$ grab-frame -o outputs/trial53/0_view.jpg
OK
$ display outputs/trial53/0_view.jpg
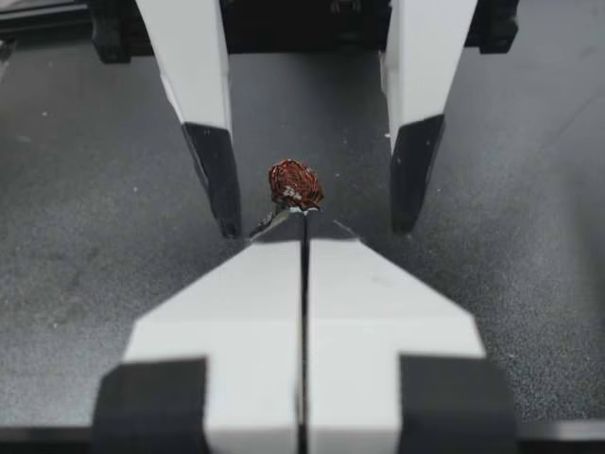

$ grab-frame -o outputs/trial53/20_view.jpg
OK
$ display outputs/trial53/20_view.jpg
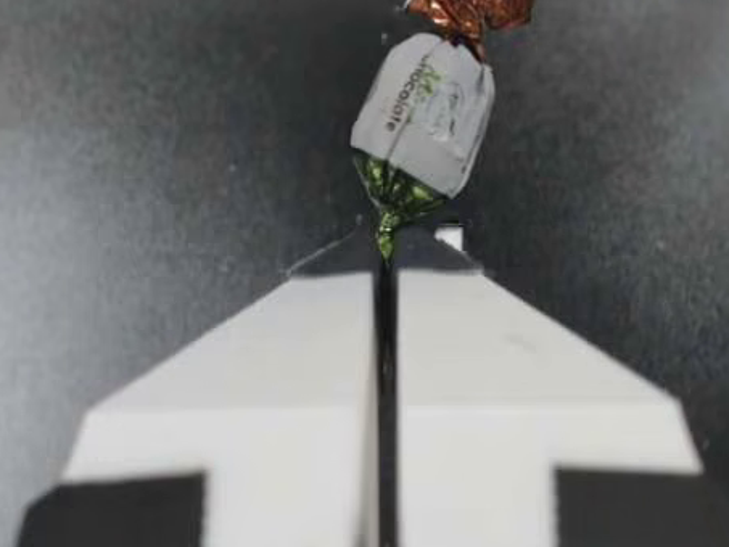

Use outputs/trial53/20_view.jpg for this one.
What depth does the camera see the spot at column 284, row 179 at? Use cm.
about 36.0 centimetres
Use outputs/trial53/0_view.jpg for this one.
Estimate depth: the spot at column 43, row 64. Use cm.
about 53.2 centimetres
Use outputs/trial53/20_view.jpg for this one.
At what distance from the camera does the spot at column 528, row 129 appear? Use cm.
about 36.4 centimetres
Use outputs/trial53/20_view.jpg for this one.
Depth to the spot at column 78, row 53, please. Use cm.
about 37.5 centimetres
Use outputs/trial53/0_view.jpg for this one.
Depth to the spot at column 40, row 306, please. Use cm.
about 37.9 centimetres
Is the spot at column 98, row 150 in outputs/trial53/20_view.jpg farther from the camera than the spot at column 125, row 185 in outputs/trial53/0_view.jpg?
no
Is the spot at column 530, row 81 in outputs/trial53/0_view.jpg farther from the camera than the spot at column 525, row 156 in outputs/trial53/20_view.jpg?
yes
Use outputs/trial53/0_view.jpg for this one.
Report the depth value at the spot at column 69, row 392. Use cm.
about 34.2 centimetres
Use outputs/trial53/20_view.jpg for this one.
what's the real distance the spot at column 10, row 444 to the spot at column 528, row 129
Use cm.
about 20.6 centimetres
